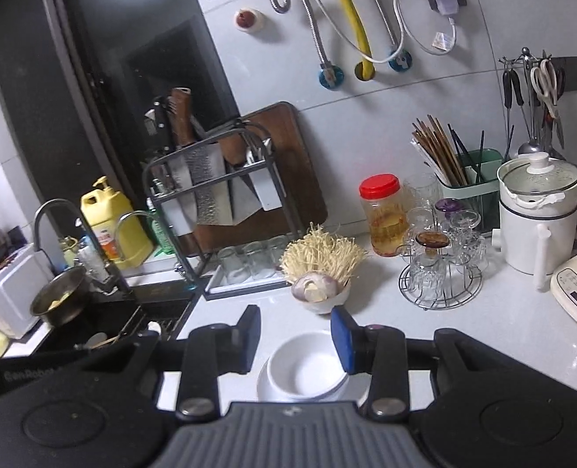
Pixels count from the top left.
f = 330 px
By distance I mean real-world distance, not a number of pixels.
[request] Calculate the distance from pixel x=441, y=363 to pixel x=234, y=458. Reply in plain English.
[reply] Estimated: 2.3 in.
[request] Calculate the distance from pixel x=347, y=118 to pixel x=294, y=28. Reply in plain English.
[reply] Estimated: 9.3 in.
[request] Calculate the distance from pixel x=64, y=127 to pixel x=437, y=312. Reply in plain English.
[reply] Estimated: 52.5 in.
